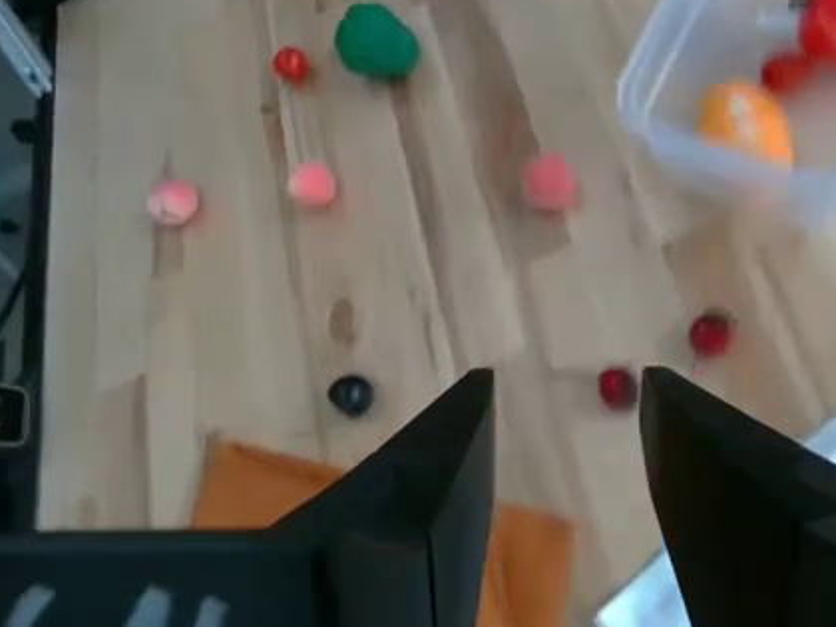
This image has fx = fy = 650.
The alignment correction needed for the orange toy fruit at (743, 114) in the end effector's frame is 10.4 centimeters to the right and 2.2 centimeters up.
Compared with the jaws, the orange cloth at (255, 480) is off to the left.
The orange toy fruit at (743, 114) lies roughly 26.1 centimeters from the fingertips.
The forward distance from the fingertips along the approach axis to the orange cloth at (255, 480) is 22.3 centimeters.
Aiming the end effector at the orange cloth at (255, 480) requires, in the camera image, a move down.
